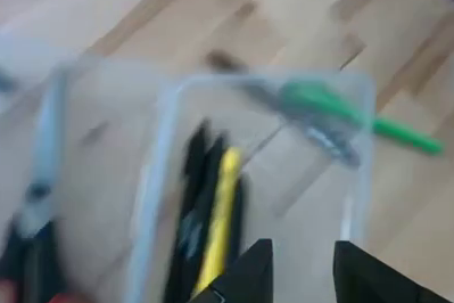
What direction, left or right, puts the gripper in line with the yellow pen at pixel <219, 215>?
left

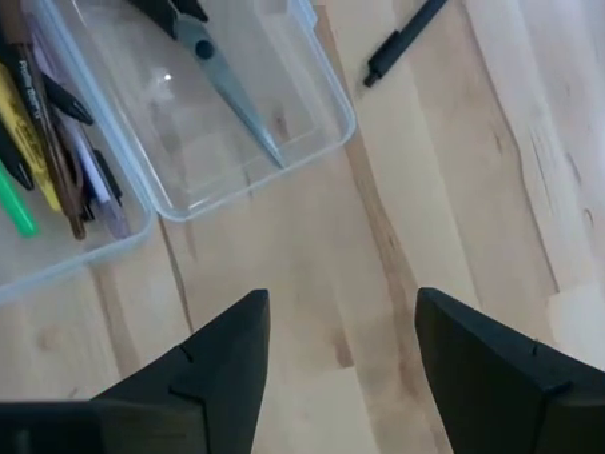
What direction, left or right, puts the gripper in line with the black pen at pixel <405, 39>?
right

